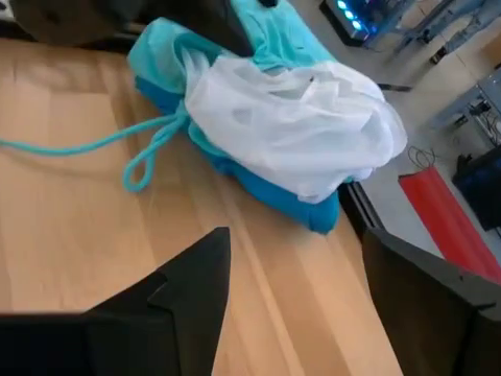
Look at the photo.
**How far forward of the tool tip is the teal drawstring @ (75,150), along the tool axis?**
The teal drawstring @ (75,150): 0.175 m.

